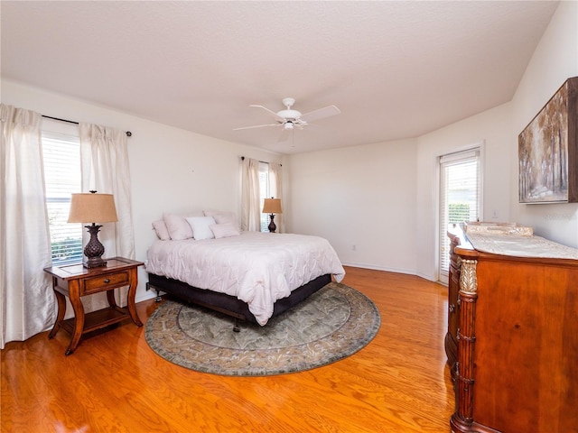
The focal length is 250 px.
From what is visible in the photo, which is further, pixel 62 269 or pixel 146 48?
pixel 62 269

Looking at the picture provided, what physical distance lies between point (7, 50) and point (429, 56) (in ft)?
10.8

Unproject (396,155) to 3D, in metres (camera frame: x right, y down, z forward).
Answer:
(2.01, -1.14, 4.74)

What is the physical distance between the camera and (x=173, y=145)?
388cm

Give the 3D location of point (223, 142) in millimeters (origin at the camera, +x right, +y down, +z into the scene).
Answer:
(-1192, -1357, 4633)

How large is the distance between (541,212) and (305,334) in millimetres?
2185

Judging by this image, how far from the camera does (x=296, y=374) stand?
1.95 metres

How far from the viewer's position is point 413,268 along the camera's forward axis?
183 inches

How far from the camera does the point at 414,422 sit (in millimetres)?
1513

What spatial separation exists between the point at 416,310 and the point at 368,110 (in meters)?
2.53

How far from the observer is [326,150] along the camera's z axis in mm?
5531

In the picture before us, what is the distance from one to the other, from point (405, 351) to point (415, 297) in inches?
57.5

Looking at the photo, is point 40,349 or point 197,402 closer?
point 197,402

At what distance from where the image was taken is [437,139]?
404 centimetres

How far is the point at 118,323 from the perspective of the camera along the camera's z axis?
2.81 metres

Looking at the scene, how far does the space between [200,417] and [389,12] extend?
2.76 metres

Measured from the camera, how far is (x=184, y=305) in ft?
10.7

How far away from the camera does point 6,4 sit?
4.96 feet

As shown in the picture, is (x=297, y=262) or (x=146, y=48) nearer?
(x=146, y=48)

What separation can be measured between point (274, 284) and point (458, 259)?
4.96ft

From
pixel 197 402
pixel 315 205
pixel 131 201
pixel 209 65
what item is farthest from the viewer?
pixel 315 205

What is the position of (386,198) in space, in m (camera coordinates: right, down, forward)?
(1.88, -0.36, 4.89)

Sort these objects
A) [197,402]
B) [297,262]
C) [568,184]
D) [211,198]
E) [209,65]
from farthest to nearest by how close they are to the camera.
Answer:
[211,198] > [297,262] > [209,65] > [197,402] > [568,184]
